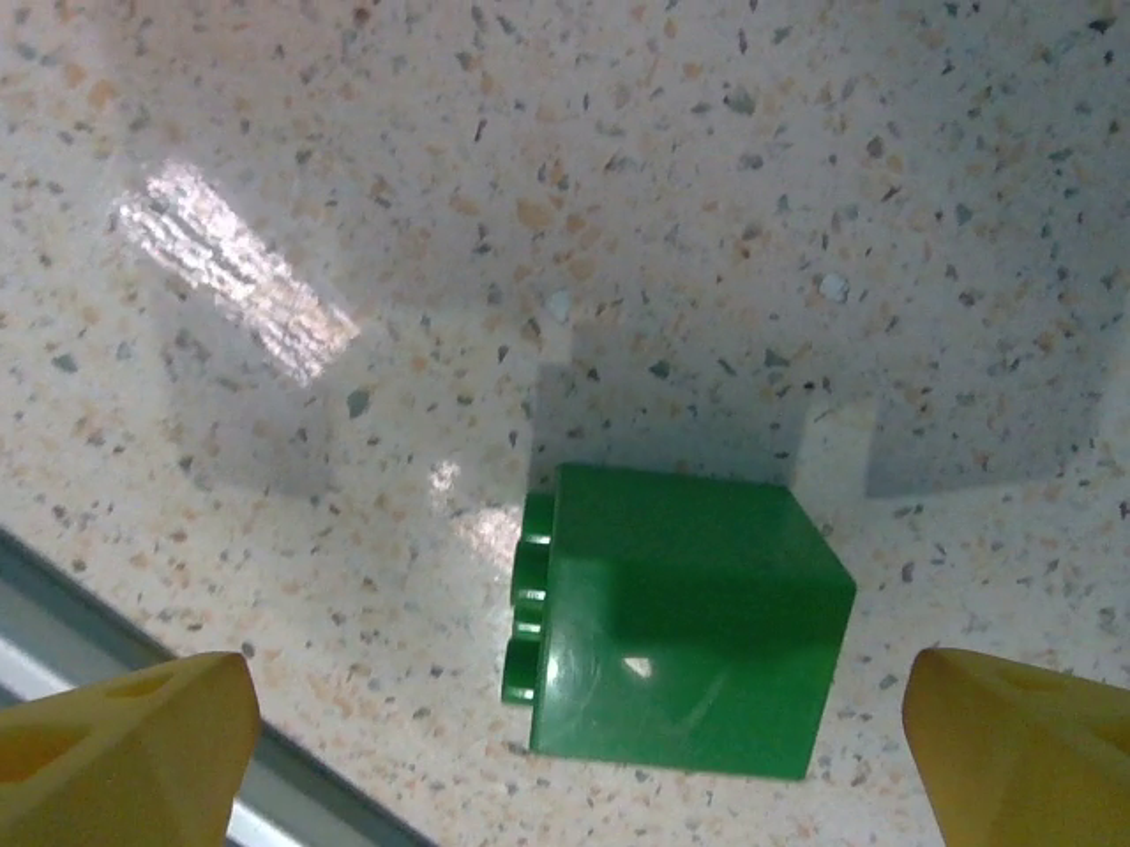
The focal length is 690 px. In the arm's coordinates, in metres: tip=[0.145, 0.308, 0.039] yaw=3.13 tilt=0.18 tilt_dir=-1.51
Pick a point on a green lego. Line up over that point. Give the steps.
Green lego: at (680, 604)
Where the gripper would land: (577, 687)
Offset right in the image ≈ 0.013 m
Offset up in the image ≈ 0.014 m
Image right, in the arm's axes = (cos(yaw), sin(yaw)) = (cos(3.13), sin(3.13)) = (-1.000, 0.012)
Image up, in the arm's axes = (-sin(yaw), cos(yaw)) = (-0.012, -1.000)
Move = offset right * image right + offset up * image up = 0.013 * (-1.000, 0.012) + 0.014 * (-0.012, -1.000) = (-0.013, -0.014) m
Target = tip + move = (0.145, 0.308) + (-0.013, -0.014) = (0.132, 0.294) m
Length of the move = sqrt((-0.013)^2 + (-0.014)^2) = 0.019 m
Lined up before moving (within 0.02 m)? 0.019 < 0.02, so yes
